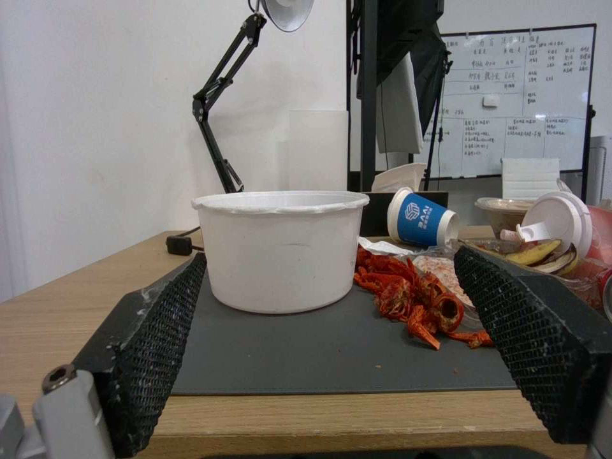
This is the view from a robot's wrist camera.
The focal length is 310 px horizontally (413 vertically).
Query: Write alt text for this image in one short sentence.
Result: A robot gripper faces a white tub and messy food leftovers on a table.
Query: distance camera point (x=320, y=130)
Result: 76.3 cm.
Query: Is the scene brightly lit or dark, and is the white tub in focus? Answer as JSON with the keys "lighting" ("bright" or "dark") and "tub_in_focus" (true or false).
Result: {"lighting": "bright", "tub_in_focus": true}
Query: How far into the scene is the white bowl at (x=280, y=248), counting from the camera?
Result: 30.4 cm.
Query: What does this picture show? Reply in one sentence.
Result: Between two black textured gripper fingers, a white round tub sits on a dark grey mat on a wooden table, beside red crayfish scraps, a tipped blue-and-white paper cup and other food litter, with a desk lamp and whiteboard behind.
